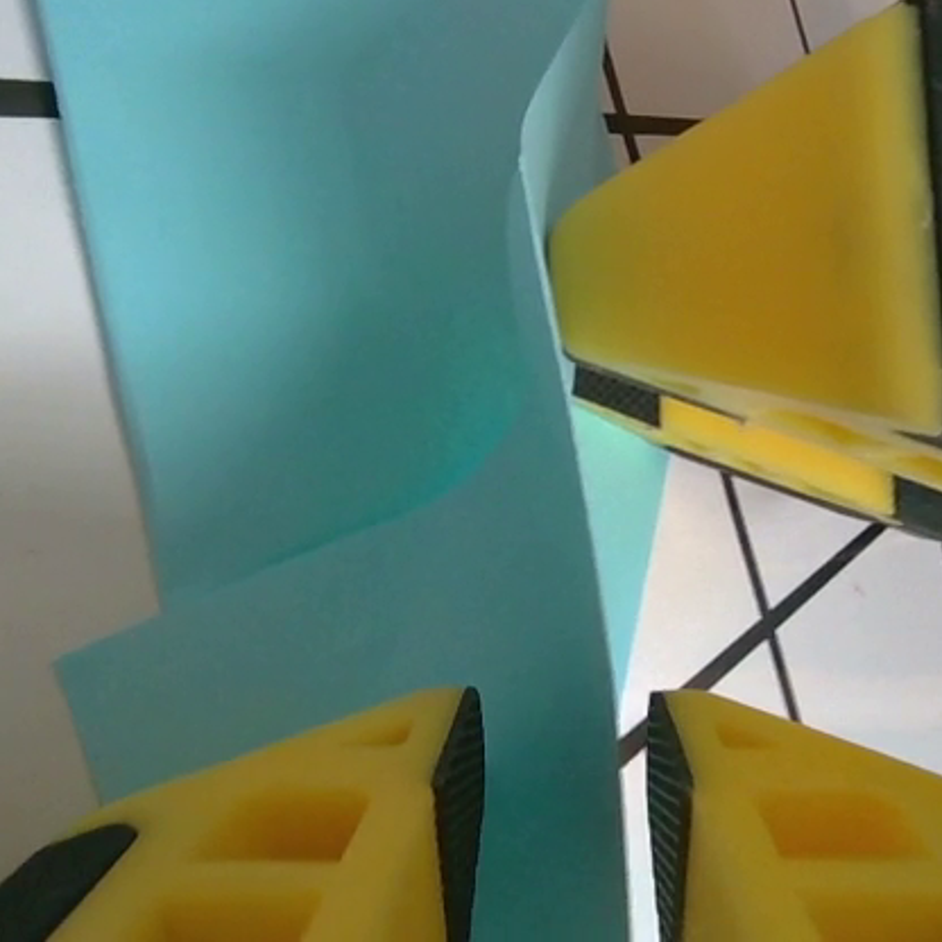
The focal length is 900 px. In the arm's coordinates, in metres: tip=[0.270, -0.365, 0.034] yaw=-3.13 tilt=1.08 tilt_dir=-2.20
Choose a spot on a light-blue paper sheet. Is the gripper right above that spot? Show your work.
Light-blue paper sheet: pixel (322, 57)
Where the gripper would land: (412, 725)
Gap right in the image: about -0.023 m
Gap up in the image: about 0.084 m
Image right, in the arm's axes = (cos(yaw), sin(yaw)) = (cos(-3.13), sin(-3.13)) = (-1.000, -0.012)
Image up, in the arm's axes = (-sin(yaw), cos(yaw)) = (0.012, -1.000)
Move = gap right * image right + gap up * image up = -0.023 * (-1.000, -0.012) + 0.084 * (0.012, -1.000) = (0.024, -0.084) m
New position = tip + move = (0.270, -0.365) + (0.024, -0.084) = (0.294, -0.449) m
Length of the move = sqrt(0.024^2 + (-0.084)^2) = 0.087 m
Lined up (within 0.02 m)? 0.087 >= 0.02, so no
